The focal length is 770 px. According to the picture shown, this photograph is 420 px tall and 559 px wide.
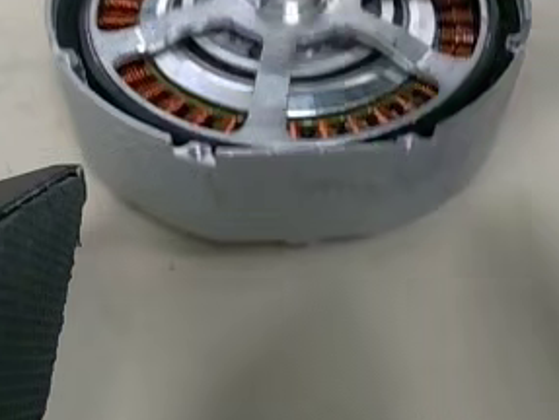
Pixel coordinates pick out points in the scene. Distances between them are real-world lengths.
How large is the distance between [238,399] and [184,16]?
0.07 metres

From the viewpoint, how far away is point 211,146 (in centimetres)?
12.0

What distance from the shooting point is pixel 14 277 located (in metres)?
0.08

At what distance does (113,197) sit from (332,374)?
5.3 centimetres

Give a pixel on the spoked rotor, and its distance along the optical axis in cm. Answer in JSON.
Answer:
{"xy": [277, 8], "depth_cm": 14.0}

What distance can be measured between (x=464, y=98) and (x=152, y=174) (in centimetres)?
5.4

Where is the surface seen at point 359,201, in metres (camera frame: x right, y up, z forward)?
(0.013, 0.002, 0.126)

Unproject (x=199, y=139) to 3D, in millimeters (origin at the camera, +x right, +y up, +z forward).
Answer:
(-13, 11, 122)

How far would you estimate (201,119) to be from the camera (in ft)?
0.42

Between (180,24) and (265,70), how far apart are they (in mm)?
20

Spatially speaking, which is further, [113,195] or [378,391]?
[113,195]

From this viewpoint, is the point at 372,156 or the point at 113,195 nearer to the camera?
the point at 372,156

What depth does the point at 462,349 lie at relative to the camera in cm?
12.3

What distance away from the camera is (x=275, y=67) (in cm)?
13.3

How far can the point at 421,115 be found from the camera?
0.12 meters

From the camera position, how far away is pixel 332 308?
0.13 m

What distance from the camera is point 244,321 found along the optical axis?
5.06 inches
